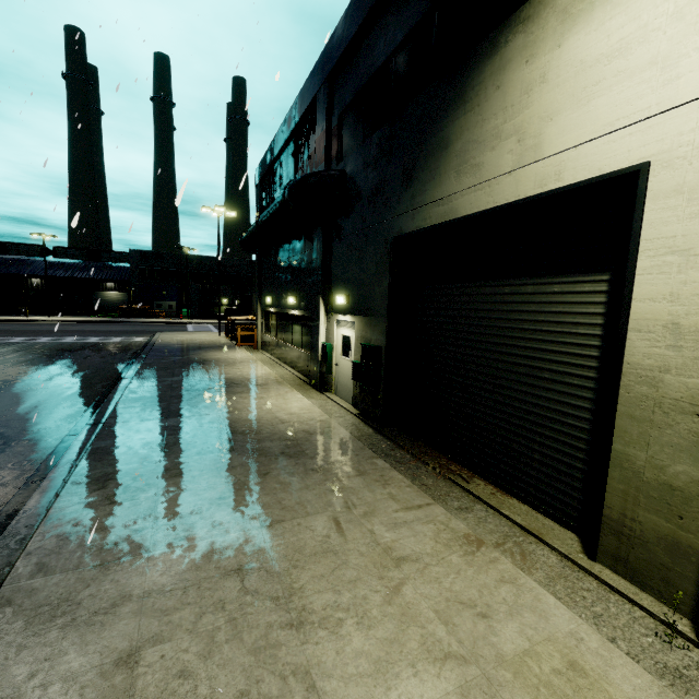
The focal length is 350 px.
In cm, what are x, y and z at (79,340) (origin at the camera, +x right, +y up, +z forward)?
(-1895, 65, 2450)

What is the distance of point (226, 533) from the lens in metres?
4.33

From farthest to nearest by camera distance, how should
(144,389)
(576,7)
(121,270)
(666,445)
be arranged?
(121,270) → (144,389) → (576,7) → (666,445)

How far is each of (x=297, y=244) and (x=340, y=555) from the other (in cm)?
1292

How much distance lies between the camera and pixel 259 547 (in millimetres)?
4102

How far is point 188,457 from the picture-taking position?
21.0 ft

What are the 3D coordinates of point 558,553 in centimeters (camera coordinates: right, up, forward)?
(263, -257, 440)

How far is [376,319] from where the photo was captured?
29.1 feet

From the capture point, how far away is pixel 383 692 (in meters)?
2.61

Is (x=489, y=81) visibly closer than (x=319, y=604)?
No

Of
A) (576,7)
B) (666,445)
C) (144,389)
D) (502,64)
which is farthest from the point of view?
(144,389)

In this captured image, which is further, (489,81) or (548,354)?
(489,81)

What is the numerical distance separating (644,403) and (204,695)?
478 cm

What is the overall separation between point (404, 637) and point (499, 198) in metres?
5.68

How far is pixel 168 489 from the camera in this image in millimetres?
5266

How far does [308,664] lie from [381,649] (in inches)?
24.3

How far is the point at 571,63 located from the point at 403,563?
6.37 m

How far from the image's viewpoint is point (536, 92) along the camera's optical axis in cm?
479

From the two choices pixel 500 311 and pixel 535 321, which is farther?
pixel 500 311

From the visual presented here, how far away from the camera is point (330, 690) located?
2609mm

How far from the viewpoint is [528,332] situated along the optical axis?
5.32 meters

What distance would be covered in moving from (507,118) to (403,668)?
6765mm

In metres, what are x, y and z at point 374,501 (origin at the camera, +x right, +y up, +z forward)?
(0.36, -2.25, 5.16)
